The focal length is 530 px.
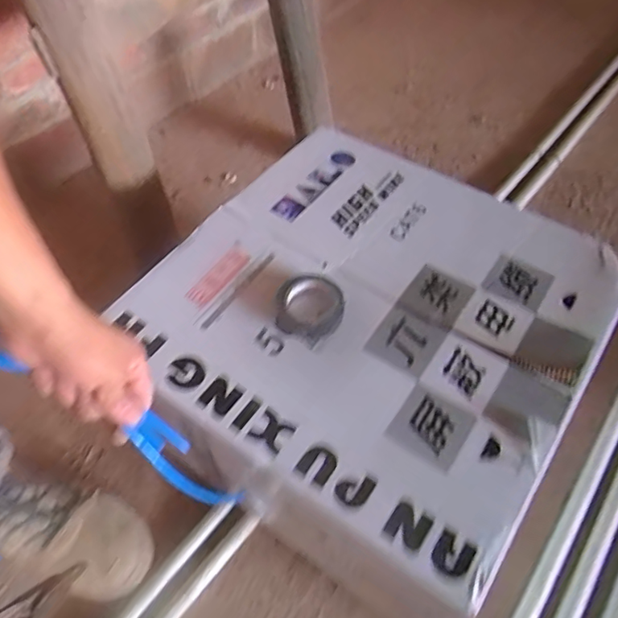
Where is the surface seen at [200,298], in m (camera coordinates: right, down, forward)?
(-0.114, -0.011, 0.558)

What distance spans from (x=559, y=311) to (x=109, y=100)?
0.59 m

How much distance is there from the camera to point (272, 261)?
0.58 metres

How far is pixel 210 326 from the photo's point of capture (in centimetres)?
54.1

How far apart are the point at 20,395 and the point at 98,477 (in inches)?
7.95

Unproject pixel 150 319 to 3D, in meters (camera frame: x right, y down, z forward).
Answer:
(-0.161, 0.010, 0.539)

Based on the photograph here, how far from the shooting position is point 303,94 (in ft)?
3.35

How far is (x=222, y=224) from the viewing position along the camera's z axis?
617 millimetres

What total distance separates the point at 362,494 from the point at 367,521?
0.070 feet

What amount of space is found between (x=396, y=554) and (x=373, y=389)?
14.3cm

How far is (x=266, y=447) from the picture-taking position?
0.47m

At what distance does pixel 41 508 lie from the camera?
62.0 centimetres

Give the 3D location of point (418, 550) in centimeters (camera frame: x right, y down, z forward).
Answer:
(8.6, 19.0, 41.6)

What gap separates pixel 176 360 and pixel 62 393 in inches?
4.38

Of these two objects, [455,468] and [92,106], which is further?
[92,106]

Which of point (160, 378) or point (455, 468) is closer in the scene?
point (455, 468)

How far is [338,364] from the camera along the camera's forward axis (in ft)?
1.69

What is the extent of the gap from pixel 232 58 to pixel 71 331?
1170mm

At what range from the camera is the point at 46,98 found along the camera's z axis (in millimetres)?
1045

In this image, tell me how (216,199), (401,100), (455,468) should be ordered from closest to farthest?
(455,468) < (216,199) < (401,100)

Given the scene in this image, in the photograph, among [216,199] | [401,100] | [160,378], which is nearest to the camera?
[160,378]

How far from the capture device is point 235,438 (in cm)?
46.8

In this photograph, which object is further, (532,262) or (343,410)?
(532,262)
